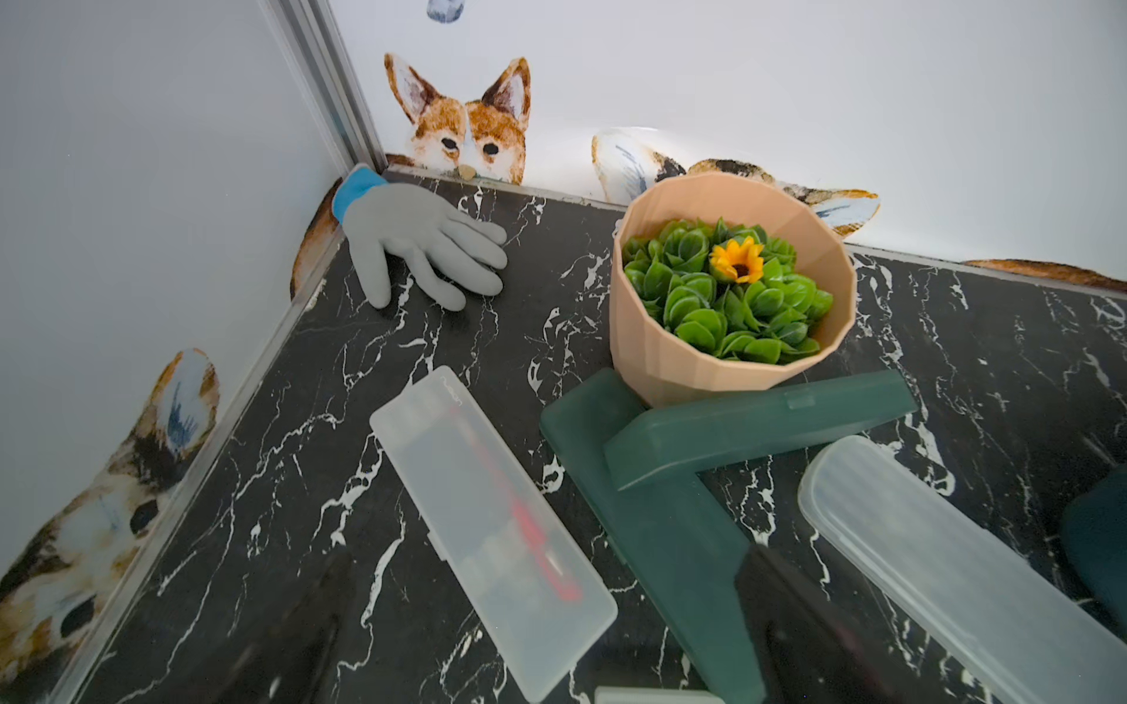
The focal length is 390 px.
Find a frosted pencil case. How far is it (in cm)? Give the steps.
Position in the image: (488, 535)
Endpoints: (447, 559), (545, 500)
Span in pixels = sqrt((545 - 447)**2 + (559 - 500)**2) = 114 px
Actual span ~ 6.9 cm
Depth = focal length * actual span / span in pixels = 390 * 6.9 / 114 = 23.6 cm
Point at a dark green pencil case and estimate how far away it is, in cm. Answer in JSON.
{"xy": [671, 535], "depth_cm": 24.7}
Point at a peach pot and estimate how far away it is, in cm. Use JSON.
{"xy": [702, 366], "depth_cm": 20.6}
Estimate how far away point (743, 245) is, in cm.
21.6
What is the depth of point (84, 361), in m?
0.247
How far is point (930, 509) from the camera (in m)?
0.269
